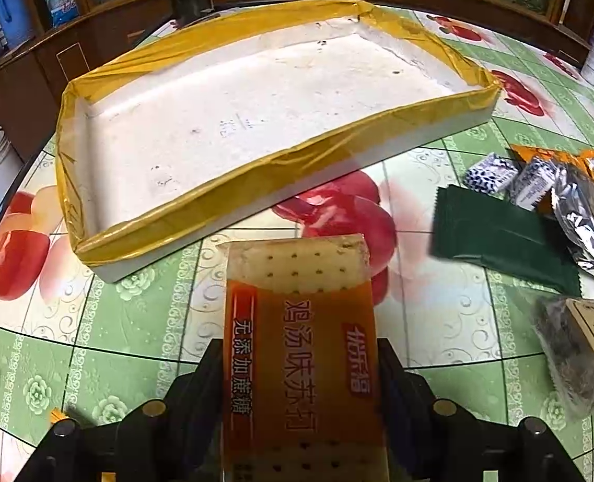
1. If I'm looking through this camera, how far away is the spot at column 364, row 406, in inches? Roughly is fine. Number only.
4
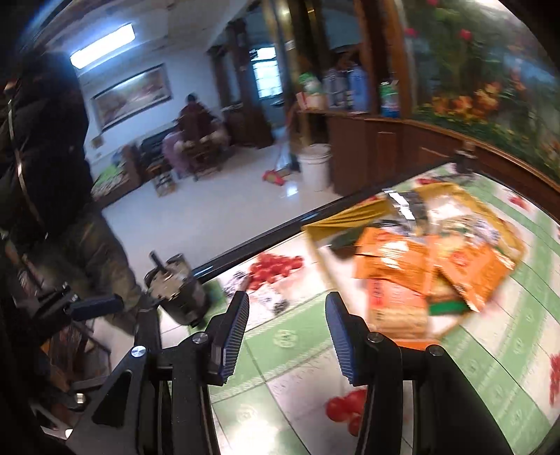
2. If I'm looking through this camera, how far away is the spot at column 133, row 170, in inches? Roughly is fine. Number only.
128
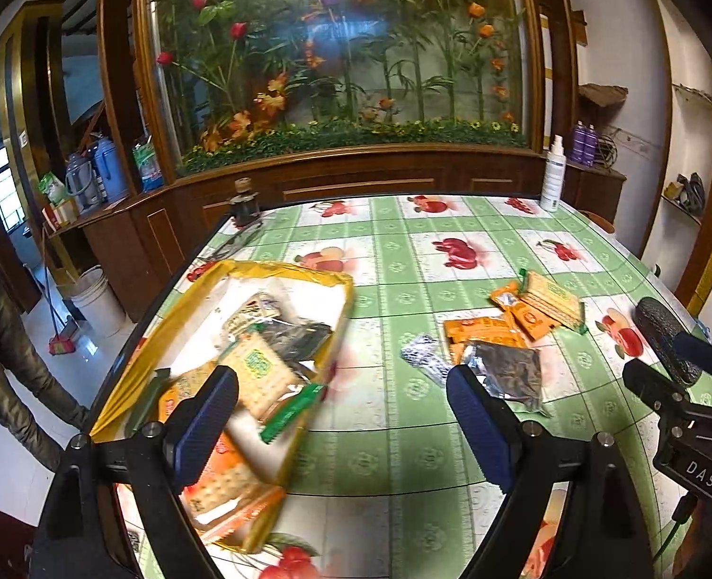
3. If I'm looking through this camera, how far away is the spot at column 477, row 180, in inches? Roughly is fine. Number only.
48
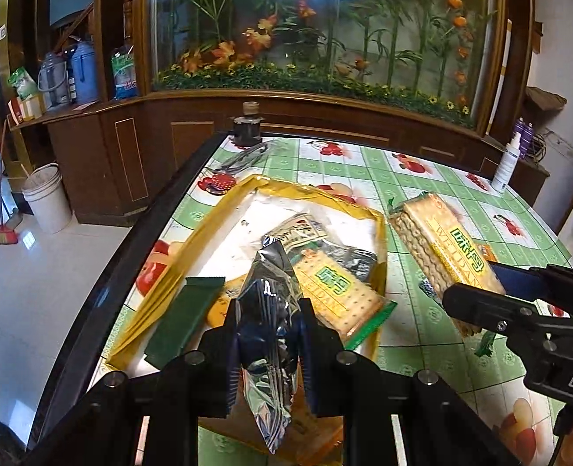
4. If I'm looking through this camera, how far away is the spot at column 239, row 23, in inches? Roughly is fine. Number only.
37
